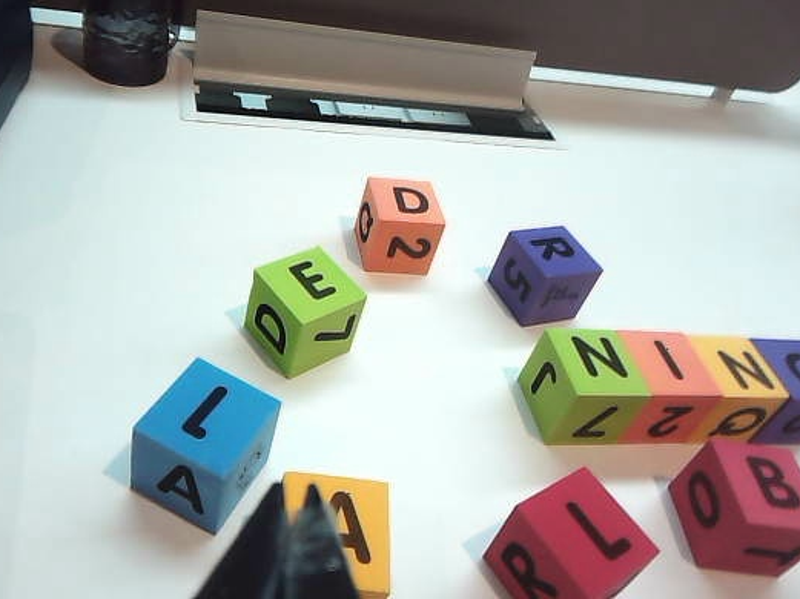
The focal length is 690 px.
Operator: Give the lateral move that would center the gripper on the yellow block near (358, 499). A rough figure will do. Say it as you would aloud.
Robot: seven millimetres right
Operator: whats the distance gripper tips -> the blue block near (201, 441)
A rough figure will do. Say it as you would aloud.
Robot: two hundred forty-one millimetres
Operator: How much space is there between your fingertips and the green block near (304, 303)? A rough figure will do. Say it as you would aloud.
Robot: three hundred nine millimetres
